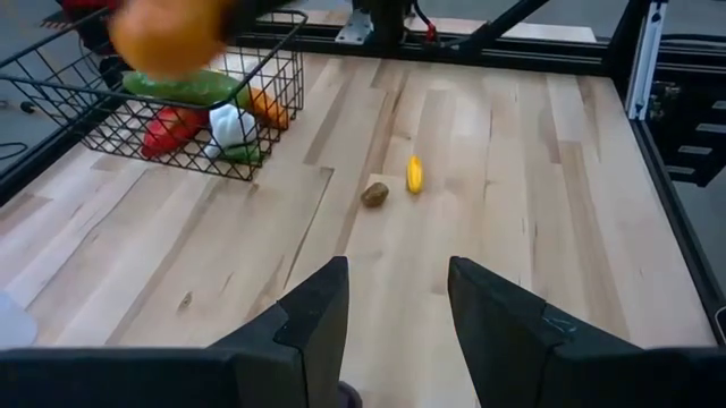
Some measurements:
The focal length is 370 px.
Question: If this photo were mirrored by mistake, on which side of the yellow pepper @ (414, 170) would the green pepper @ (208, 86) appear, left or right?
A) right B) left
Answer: A

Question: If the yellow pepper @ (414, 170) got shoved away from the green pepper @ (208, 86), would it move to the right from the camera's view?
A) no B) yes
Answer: B

